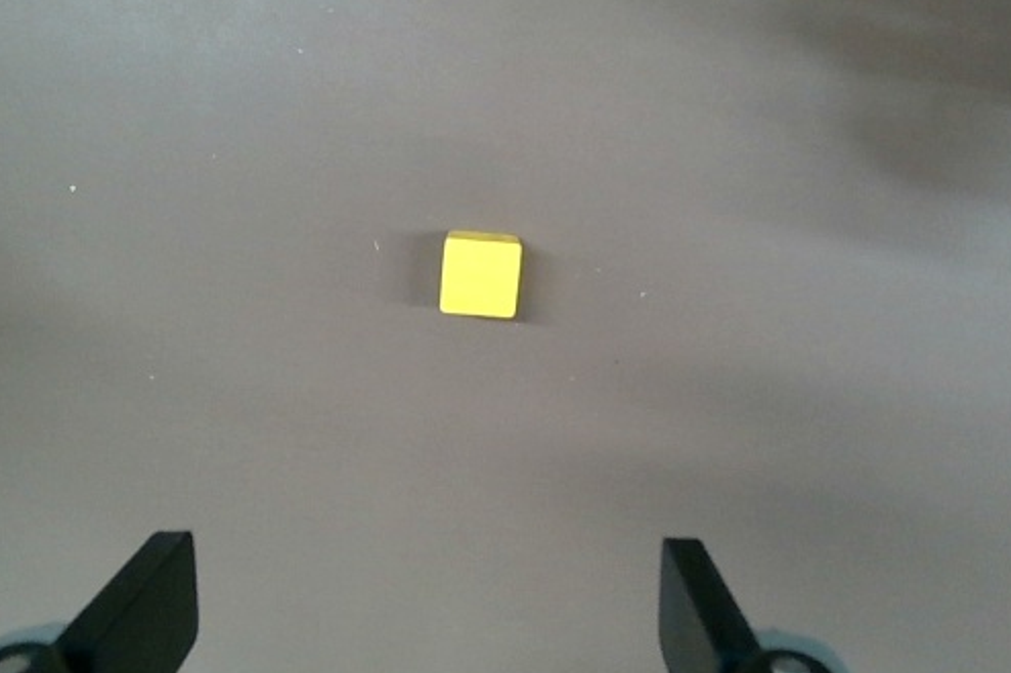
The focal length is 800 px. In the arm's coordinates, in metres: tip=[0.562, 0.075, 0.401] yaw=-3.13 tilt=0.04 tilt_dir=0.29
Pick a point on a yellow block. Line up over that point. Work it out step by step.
Yellow block: at (484, 275)
Where the gripper would land: (485, 291)
Gap right in the picture ≈ -0.001 m
Gap up in the picture ≈ 0.011 m
Picture right, in the arm's axes = (cos(yaw), sin(yaw)) = (cos(-3.13), sin(-3.13)) = (-1.000, -0.012)
Picture up, in the arm's axes = (-sin(yaw), cos(yaw)) = (0.012, -1.000)
Move = gap right × picture right + gap up × picture up = -0.001 × (-1.000, -0.012) + 0.011 × (0.012, -1.000) = (0.001, -0.011) m
Target = tip + move = (0.562, 0.075) + (0.001, -0.011) = (0.563, 0.064) m
Length of the move = √(0.001² + (-0.011)²) = 0.011 m
Lined up before the move (within 0.02 m)? 0.011 < 0.02, so yes
